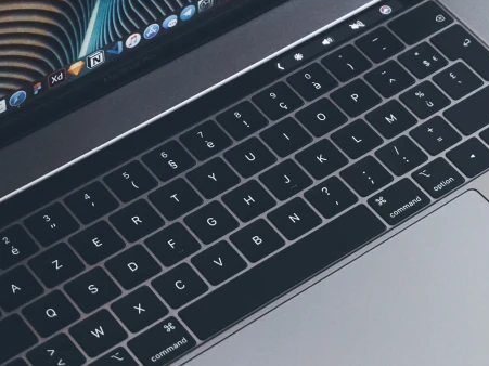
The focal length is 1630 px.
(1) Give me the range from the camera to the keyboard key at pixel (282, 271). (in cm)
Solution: It's 68.5cm away.
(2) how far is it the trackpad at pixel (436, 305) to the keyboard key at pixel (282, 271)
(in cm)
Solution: Best guess: 6.7cm.
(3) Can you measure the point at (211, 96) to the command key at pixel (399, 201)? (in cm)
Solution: I'd say 10.0cm.
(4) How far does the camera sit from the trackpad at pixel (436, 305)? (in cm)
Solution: Approximately 67.7cm.
